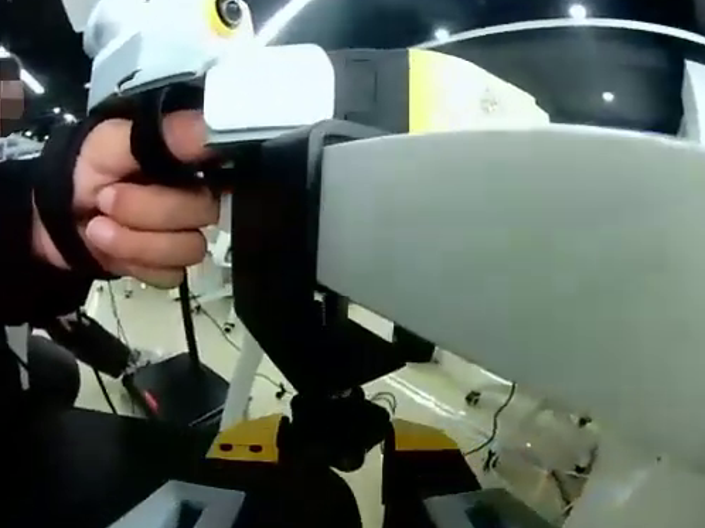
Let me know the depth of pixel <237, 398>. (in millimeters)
762 millimeters

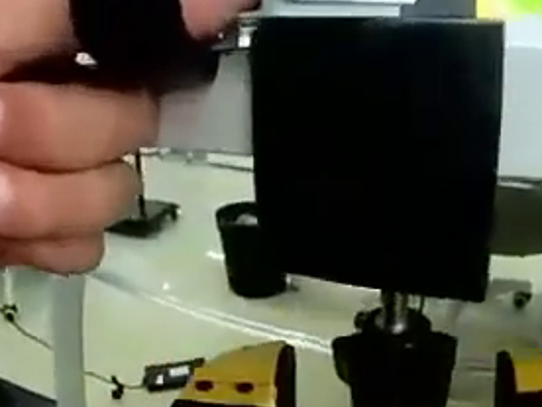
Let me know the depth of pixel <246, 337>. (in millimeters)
1256 millimeters

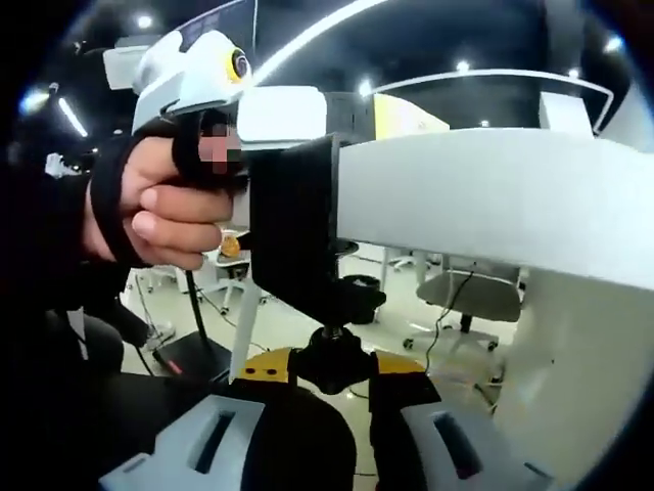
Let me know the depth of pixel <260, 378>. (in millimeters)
72 millimeters

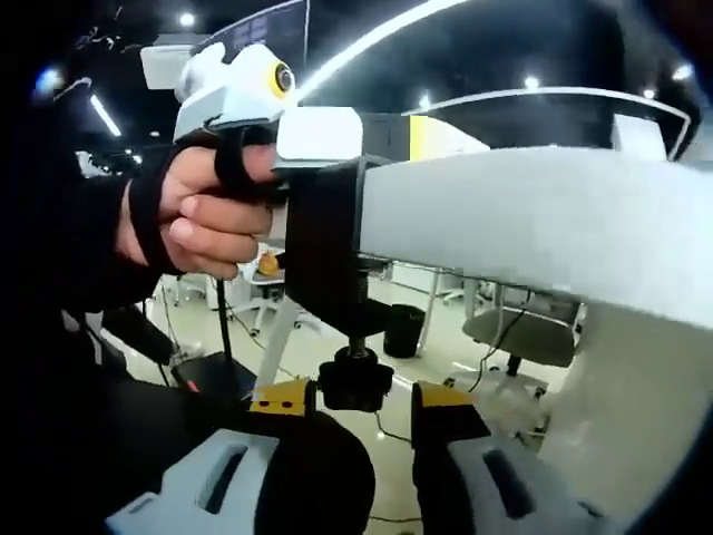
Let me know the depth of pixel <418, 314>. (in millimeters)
1434 millimeters

